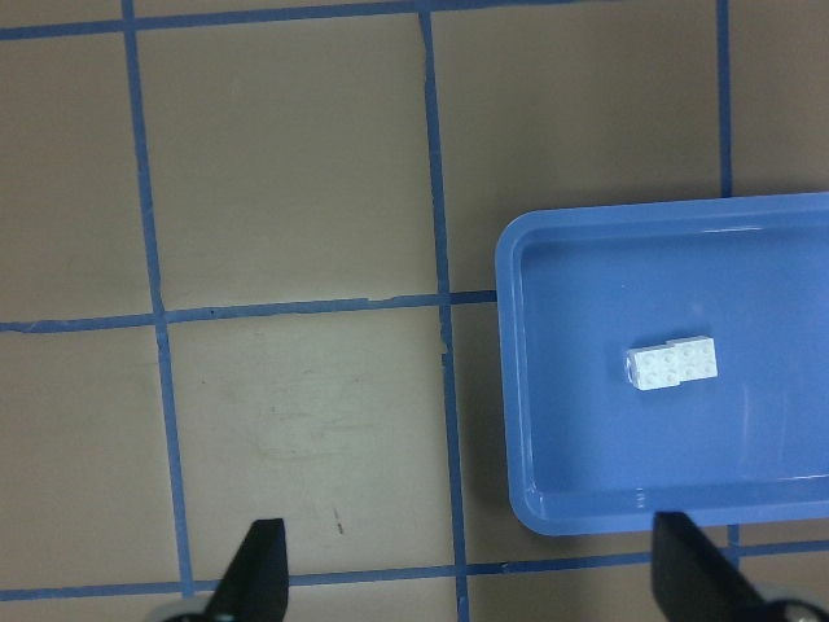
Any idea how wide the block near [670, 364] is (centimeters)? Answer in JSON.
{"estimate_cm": 3.6}
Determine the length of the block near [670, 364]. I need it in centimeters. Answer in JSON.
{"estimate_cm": 6.9}
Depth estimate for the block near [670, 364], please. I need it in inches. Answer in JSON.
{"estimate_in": 19.4}
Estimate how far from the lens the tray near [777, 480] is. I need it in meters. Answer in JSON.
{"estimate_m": 0.521}
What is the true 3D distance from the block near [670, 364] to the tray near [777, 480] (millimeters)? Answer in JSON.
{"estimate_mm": 151}
